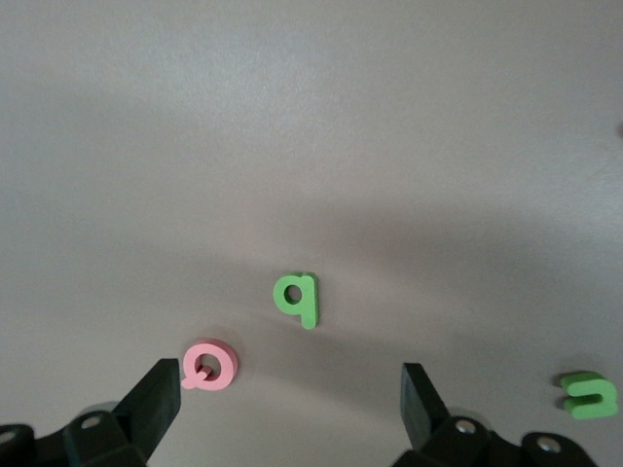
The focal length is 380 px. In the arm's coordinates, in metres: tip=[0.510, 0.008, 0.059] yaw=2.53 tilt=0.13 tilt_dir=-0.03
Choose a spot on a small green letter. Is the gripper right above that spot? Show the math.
Small green letter: pixel (306, 306)
Spot straight below the gripper: (308, 327)
Gap right in the picture ≈ -0.001 m
Gap up in the picture ≈ 0.013 m
Picture right, in the arm's axes = (cos(yaw), sin(yaw)) = (cos(2.53), sin(2.53)) = (-0.819, 0.574)
Picture up, in the arm's axes = (-sin(yaw), cos(yaw)) = (-0.574, -0.819)
Move = gap right × picture right + gap up × picture up = -0.001 × (-0.819, 0.574) + 0.013 × (-0.574, -0.819) = (-0.007, -0.011) m
Goal = tip + move = (0.510, 0.008) + (-0.007, -0.011) = (0.503, -0.003) m
Length of the move = √((-0.007)² + (-0.011)²) = 0.013 m
Lined up (within 0.02 m)? 0.013 < 0.02, so yes
